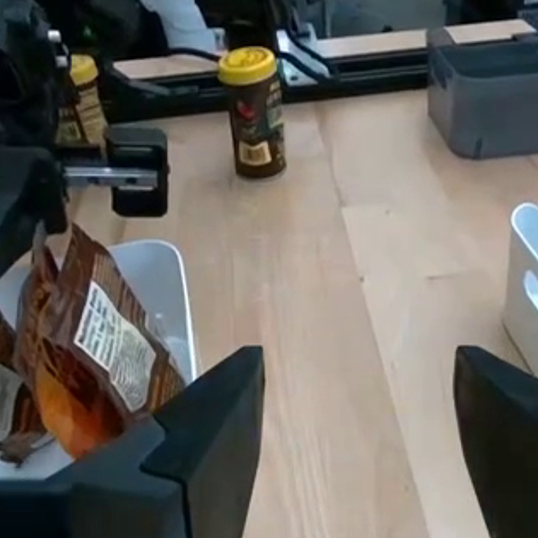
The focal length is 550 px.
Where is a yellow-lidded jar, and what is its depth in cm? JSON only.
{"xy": [248, 76], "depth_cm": 45.0}
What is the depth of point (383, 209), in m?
0.473
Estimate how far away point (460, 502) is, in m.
0.283
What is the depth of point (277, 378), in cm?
34.9
